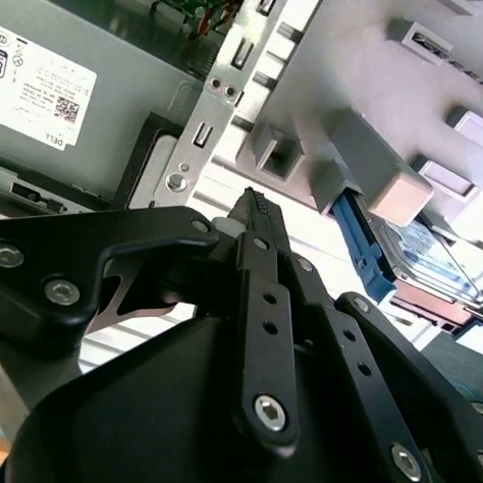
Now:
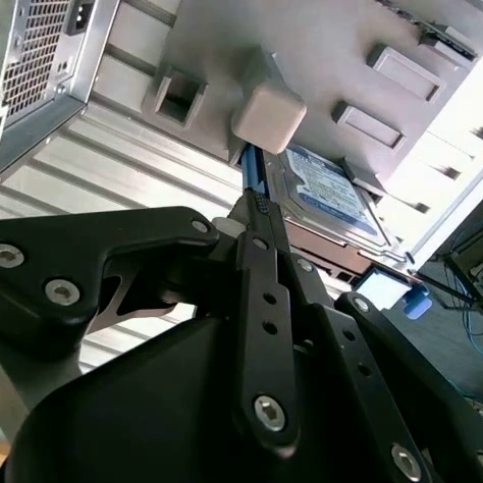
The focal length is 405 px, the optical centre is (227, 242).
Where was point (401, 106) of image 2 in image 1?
[474, 159]
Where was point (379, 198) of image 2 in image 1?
[453, 242]
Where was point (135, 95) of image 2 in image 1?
[232, 148]
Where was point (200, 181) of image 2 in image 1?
hidden
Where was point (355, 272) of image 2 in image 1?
[457, 323]
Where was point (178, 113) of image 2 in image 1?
[277, 168]
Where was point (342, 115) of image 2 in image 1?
[422, 168]
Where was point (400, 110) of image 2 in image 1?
[473, 163]
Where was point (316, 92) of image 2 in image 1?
[397, 147]
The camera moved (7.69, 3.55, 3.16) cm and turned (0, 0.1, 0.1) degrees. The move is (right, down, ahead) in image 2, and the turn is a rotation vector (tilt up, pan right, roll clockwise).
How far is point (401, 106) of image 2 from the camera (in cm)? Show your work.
Same point in image 1: (474, 159)
Lens distortion: small
Without the rotation = (474, 159) rotated by (0, -0.1, -0.1) degrees = (473, 159)
Disparity in x = 473 - 401 = 72 px
Pixels from centre = 473 - 227 = 246 px
Depth = (focal length * move right - pixels from centre * move ahead) / disparity = (405 * 7.69 - 246 * 3.16) / 72 = (3114.45 - 777.36) / 72 = 2337.09 / 72 = 32.5 cm
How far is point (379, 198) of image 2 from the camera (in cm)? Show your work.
Same point in image 1: (453, 242)
Lens distortion: small
Without the rotation = (453, 242) rotated by (0, -0.1, -0.1) degrees = (452, 242)
Disparity in x = 452 - 379 = 73 px
Pixels from centre = 452 - 227 = 225 px
Depth = (focal length * move right - pixels from centre * move ahead) / disparity = (405 * 7.69 - 225 * 3.16) / 73 = (3114.45 - 711) / 73 = 2403.45 / 73 = 32.9 cm
